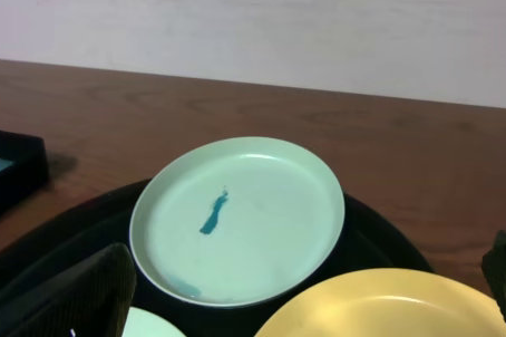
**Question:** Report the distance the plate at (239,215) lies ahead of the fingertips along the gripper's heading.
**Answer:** approx. 20.2 centimetres

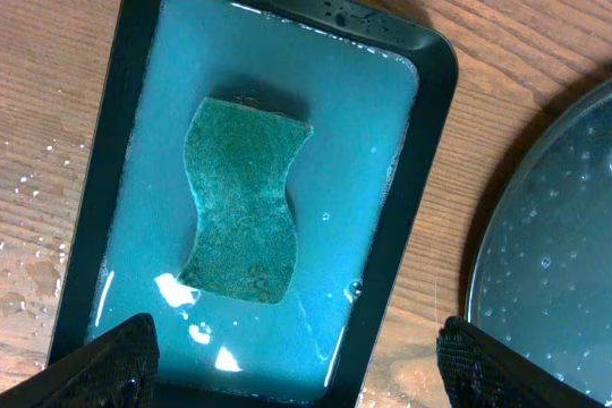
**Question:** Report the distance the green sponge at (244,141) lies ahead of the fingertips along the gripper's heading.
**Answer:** approx. 13.9 centimetres

